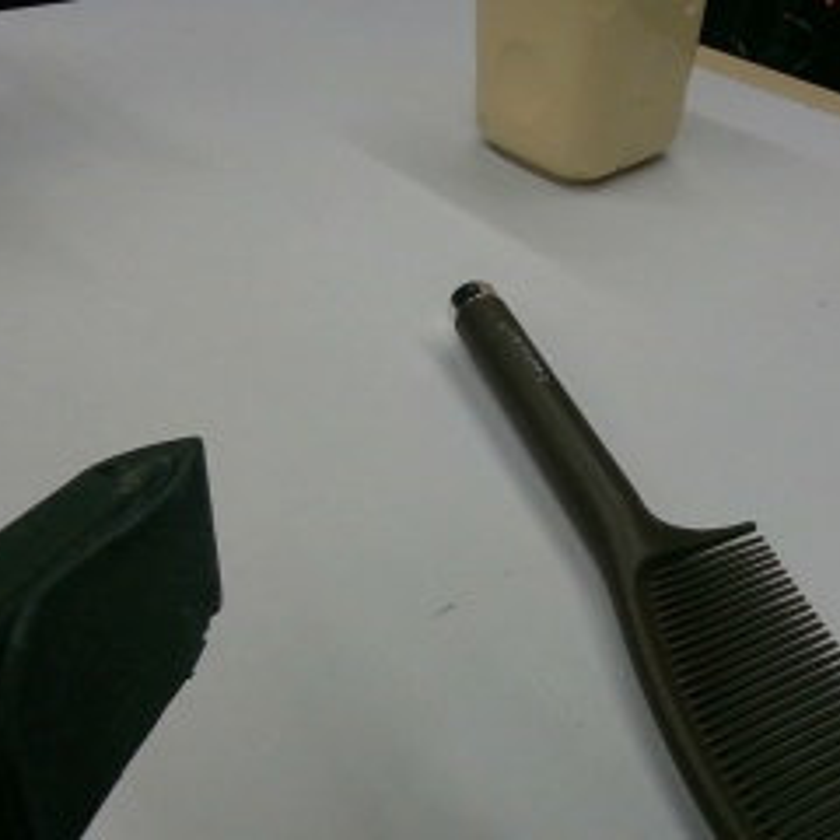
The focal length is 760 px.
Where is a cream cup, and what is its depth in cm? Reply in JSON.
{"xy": [582, 82], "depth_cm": 31.5}
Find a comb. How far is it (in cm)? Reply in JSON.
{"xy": [652, 561], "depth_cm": 18.4}
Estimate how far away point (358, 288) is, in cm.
28.5
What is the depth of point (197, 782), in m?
0.153
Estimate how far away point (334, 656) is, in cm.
17.5
